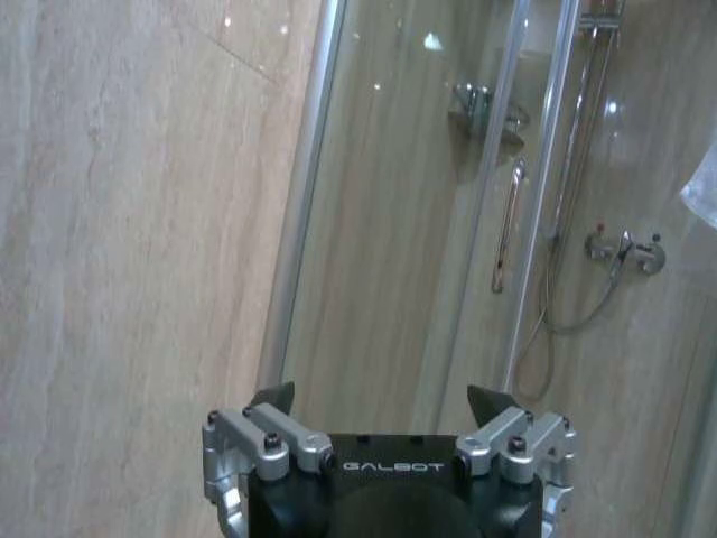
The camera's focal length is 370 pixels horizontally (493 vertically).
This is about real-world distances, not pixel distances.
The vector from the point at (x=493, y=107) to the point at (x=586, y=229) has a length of 29.6 inches.
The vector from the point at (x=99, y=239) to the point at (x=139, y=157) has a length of 4.0 inches.
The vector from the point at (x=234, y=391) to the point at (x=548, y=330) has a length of 37.4 inches.
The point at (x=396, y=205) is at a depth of 25.8 inches.
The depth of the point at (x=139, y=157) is 20.9 inches.
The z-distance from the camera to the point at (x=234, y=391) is 28.3 inches.
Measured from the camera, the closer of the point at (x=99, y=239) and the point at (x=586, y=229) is the point at (x=99, y=239).
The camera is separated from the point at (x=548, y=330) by 45.8 inches.
